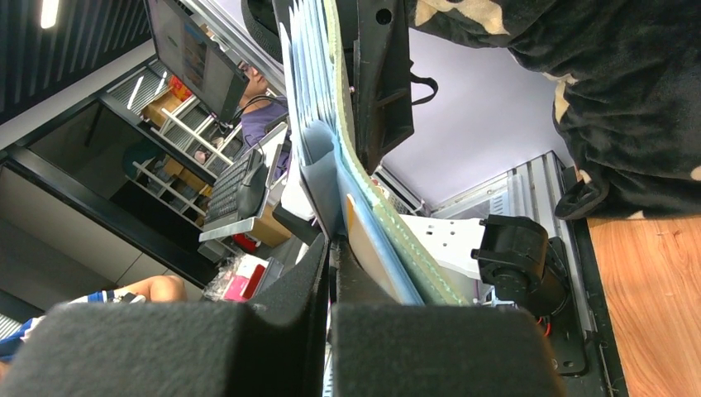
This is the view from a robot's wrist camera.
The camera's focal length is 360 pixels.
Relative to the camera, pixel 564,364 is deeper than the grey card @ 319,178 by 1.0 feet.
The camera is separated from pixel 322,242 by 0.4 feet.
Straight-line distance, the grey card @ 319,178 to pixel 31,198: 14.9 feet.
Relative to the camera, pixel 31,198 sits at a depth of 11.3 feet.
The camera depth at pixel 315,279 is 0.3 feet.
From where the picture was taken, pixel 58,77 is about 11.4 feet away.
